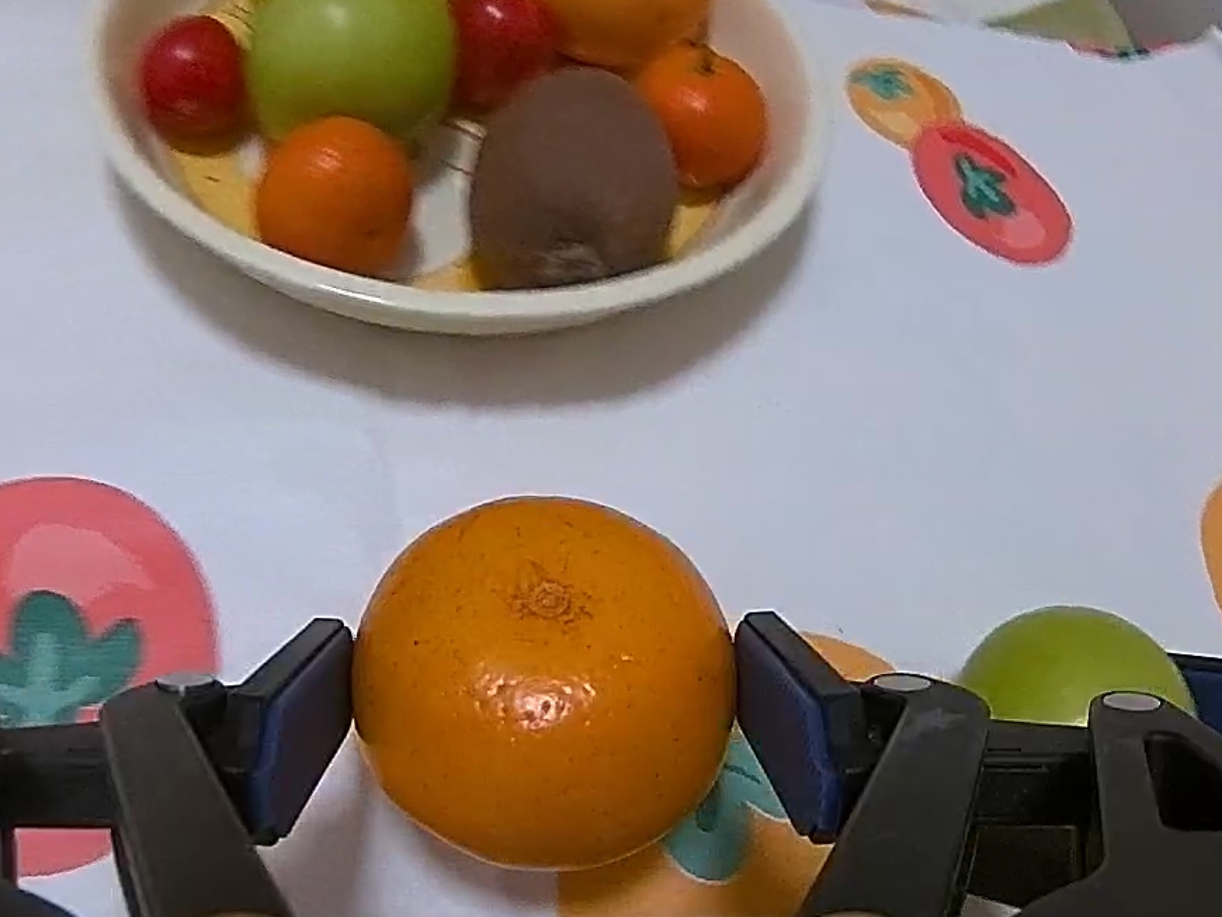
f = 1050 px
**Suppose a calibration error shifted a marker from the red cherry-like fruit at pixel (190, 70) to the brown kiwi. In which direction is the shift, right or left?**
right

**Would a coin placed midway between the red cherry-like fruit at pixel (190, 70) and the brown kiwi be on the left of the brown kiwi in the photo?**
yes

